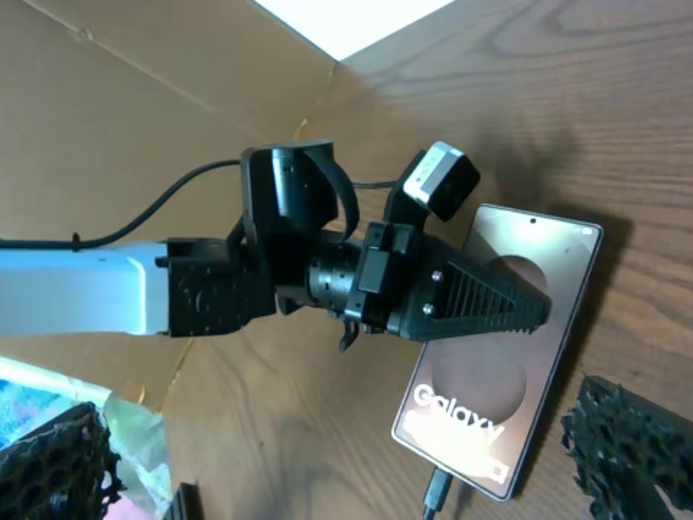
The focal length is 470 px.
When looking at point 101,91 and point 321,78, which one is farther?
point 321,78

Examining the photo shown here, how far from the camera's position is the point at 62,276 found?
0.28m

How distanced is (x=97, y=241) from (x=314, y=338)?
0.27m

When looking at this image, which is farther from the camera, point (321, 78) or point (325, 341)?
point (321, 78)

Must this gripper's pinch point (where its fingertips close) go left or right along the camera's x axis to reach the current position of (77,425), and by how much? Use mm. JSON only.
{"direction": "left", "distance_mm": 45}

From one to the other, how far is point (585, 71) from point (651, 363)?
234mm

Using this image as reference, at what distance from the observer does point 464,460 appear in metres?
0.28

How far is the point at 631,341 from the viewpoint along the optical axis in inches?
9.72

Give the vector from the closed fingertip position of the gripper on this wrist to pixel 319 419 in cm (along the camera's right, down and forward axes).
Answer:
(-2.1, 11.9, 35.5)

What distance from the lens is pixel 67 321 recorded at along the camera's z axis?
28.7 centimetres

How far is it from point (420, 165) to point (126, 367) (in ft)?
2.61

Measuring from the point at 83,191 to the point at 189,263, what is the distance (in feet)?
2.08

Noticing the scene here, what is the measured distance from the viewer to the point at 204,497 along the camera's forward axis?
1.912 ft

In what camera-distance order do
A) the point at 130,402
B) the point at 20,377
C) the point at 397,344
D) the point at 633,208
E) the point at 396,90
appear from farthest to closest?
the point at 130,402 → the point at 20,377 → the point at 396,90 → the point at 397,344 → the point at 633,208

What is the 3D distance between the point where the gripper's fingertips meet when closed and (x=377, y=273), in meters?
0.19

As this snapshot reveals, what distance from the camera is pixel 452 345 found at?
0.32m

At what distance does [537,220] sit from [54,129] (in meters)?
0.81

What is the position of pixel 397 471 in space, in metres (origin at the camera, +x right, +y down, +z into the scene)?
(0.036, 0.152, 0.338)

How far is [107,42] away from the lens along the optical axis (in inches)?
30.63

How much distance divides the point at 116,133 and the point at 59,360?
0.43 m

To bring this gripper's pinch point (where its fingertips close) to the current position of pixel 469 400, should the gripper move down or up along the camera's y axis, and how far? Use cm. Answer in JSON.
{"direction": "down", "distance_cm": 5.3}

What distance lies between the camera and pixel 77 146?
791 mm

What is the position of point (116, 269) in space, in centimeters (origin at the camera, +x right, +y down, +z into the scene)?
(-14.6, 0.6, 28.9)

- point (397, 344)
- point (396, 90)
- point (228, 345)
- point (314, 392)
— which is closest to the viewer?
point (397, 344)

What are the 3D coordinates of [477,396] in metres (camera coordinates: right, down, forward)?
(0.080, 0.084, 0.293)

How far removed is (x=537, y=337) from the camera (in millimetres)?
282

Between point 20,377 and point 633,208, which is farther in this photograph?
point 20,377
